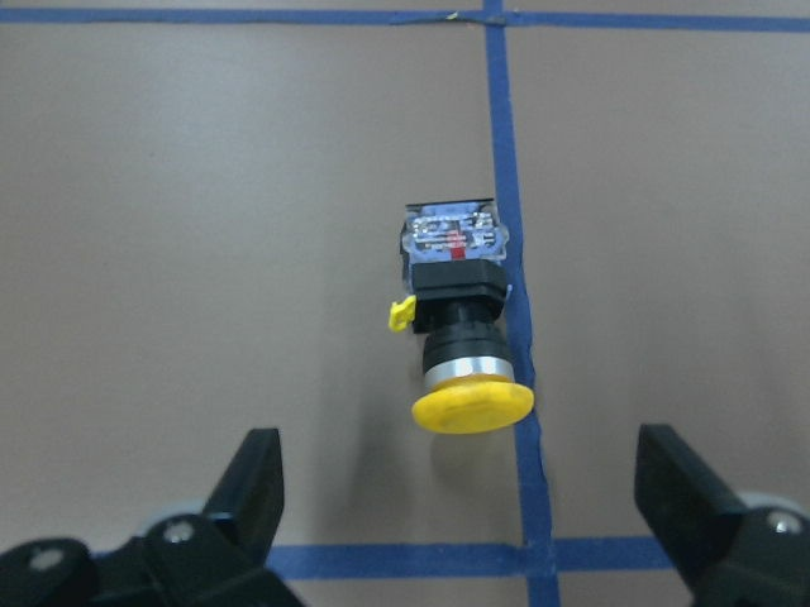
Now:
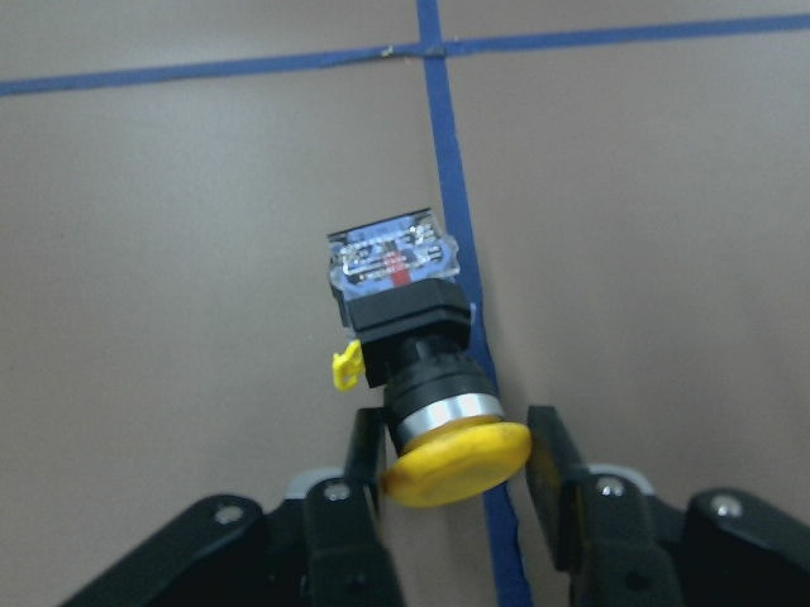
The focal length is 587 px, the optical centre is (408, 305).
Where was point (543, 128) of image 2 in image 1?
[588, 102]
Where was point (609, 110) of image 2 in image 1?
[649, 92]
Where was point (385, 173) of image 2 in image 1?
[443, 129]
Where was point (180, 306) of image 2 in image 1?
[258, 228]
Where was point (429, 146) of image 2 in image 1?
[484, 108]
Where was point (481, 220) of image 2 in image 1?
[526, 180]
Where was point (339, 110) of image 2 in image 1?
[405, 67]
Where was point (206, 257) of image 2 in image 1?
[282, 188]
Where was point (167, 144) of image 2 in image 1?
[248, 83]
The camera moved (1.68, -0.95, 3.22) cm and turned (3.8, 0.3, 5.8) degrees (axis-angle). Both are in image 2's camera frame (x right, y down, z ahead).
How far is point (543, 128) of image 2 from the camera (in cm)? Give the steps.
In image 1: (588, 102)
Lens distortion: small
Without the rotation = (588, 102) rotated by (-3.8, -0.3, -5.8) degrees = (562, 128)
Parallax in x = 562 - 543 = 19 px
Pixels from centre = 562 - 408 = 154 px
Depth = (focal length · move right - pixels from centre · move ahead) / parallax = (587 · 1.68 - 154 · 3.22) / 19 = (986.16 - 495.88) / 19 = 490.28 / 19 = 25.8 cm
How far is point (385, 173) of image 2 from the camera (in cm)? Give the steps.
In image 1: (443, 129)
Lens distortion: small
Without the rotation = (443, 129) rotated by (-3.8, -0.3, -5.8) degrees = (424, 168)
Parallax in x = 424 - 385 = 39 px
Pixels from centre = 424 - 408 = 16 px
Depth = (focal length · move right - pixels from centre · move ahead) / parallax = (587 · 1.68 - 16 · 3.22) / 39 = (986.16 - 51.52) / 39 = 934.64 / 39 = 24.0 cm
